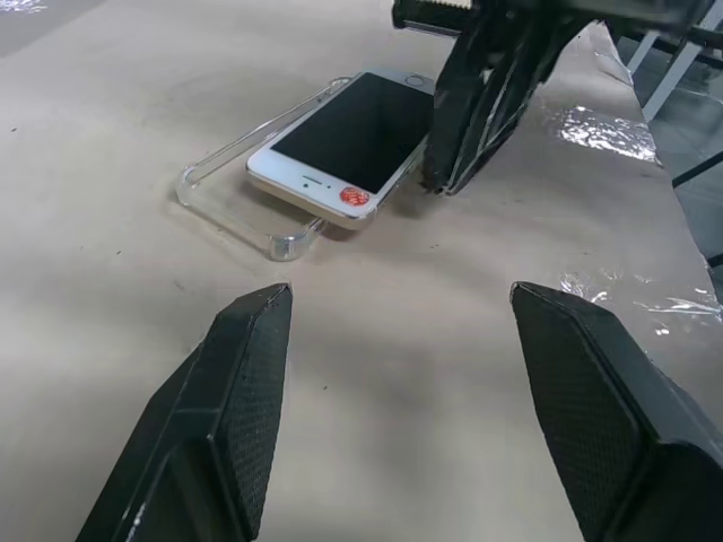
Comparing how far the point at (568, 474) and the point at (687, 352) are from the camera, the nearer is the point at (568, 474).
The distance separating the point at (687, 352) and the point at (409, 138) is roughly 13.9 centimetres.
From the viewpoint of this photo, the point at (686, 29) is 13.6 centimetres away.
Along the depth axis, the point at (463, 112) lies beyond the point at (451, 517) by 5.2 centimetres.
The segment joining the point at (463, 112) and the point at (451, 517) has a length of 13.0 centimetres.
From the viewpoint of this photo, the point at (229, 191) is 18.4 centimetres away.
